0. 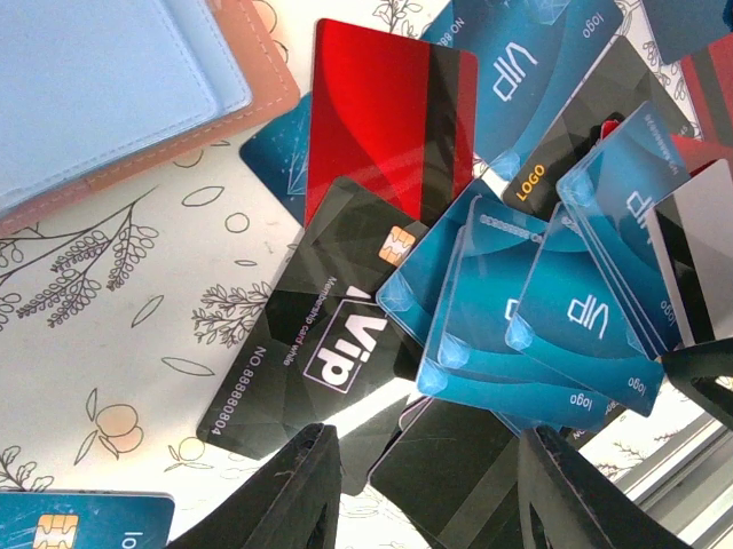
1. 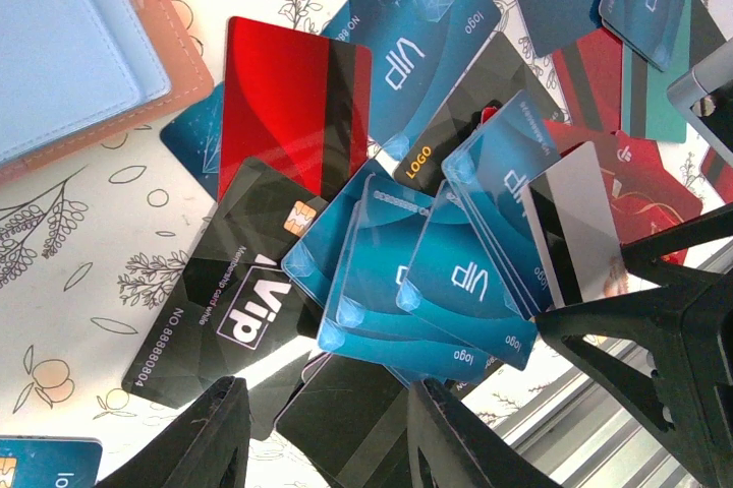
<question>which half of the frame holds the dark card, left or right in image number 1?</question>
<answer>right</answer>
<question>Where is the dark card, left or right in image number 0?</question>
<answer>right</answer>
